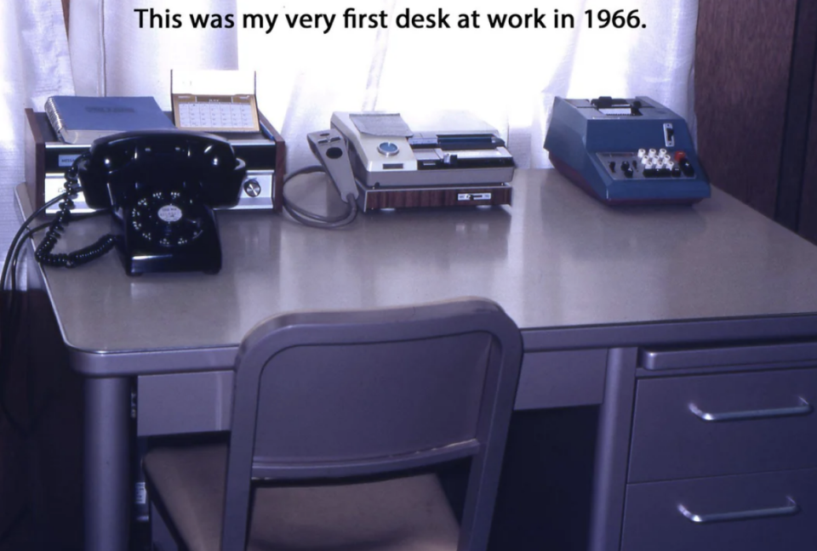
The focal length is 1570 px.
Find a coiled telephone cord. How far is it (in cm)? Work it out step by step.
Location: (61, 225)
Endpoints: (70, 267), (79, 157)
Span in pixels = sqrt((79 - 70)^2 + (267 - 157)^2) = 110 px
Physical span: about 14.5 cm
Distance = focal length * physical span / span in pixels = 1570 * 14.5 / 110 = 207.0 cm
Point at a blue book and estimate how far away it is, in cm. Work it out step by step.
Location: (101, 116)
Endpoints: (48, 118), (166, 115)
Span in pixels = sqrt((166 - 48)^2 + (118 - 115)^2) = 118 px
Physical span: about 16.8 cm
Distance = focal length * physical span / span in pixels = 1570 * 16.8 / 118 = 223.5 cm
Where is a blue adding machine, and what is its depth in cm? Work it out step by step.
Location: (625, 150)
Endpoints: (550, 125), (708, 181)
Span in pixels = sqrt((708 - 550)^2 + (181 - 125)^2) = 168 px
Physical span: about 25.9 cm
Distance = focal length * physical span / span in pixels = 1570 * 25.9 / 168 = 242.0 cm
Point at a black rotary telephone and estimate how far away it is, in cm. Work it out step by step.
Location: (154, 200)
Endpoints: (40, 244), (246, 171)
Span in pixels = sqrt((246 - 40)^2 + (244 - 171)^2) = 219 px
Physical span: about 28.8 cm
Distance = focal length * physical span / span in pixels = 1570 * 28.8 / 219 = 206.5 cm
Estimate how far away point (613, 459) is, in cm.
206.1
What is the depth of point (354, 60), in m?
2.546
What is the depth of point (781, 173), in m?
2.931
